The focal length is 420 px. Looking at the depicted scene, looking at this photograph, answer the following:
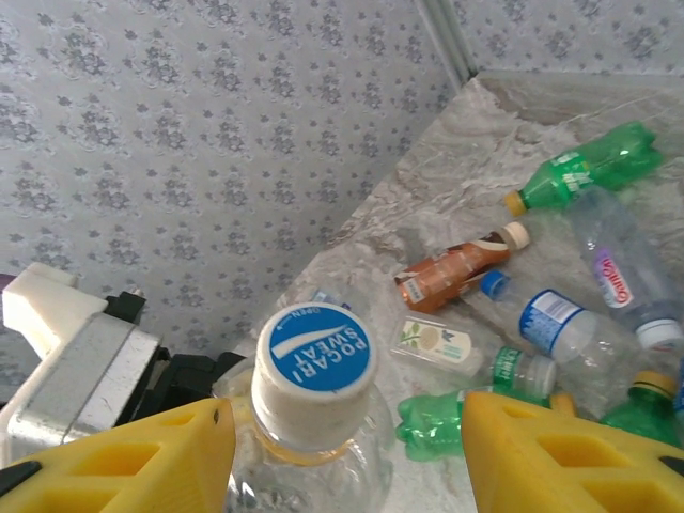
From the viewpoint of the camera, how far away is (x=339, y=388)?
95 millimetres

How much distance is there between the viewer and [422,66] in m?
0.766

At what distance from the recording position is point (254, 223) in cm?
70.3

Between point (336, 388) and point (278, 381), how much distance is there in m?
0.013

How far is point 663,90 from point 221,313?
0.722 m

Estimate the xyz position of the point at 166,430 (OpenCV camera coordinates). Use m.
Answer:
(-0.032, 0.031, 0.074)

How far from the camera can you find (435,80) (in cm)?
79.2

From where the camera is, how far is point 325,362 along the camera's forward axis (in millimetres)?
98

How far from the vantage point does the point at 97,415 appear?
11.5 centimetres

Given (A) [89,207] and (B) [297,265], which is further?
(B) [297,265]

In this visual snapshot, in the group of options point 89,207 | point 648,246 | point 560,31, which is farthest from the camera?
point 560,31

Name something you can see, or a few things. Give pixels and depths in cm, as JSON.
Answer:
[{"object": "blue cap", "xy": [313, 347], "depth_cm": 9.9}]

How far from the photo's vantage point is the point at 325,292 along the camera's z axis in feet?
2.155

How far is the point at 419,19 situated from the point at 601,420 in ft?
2.228

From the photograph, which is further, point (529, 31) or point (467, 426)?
point (529, 31)

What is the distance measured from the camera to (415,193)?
669mm

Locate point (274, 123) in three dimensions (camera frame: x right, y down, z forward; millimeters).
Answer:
(-109, -210, 656)

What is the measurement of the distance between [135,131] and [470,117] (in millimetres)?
518
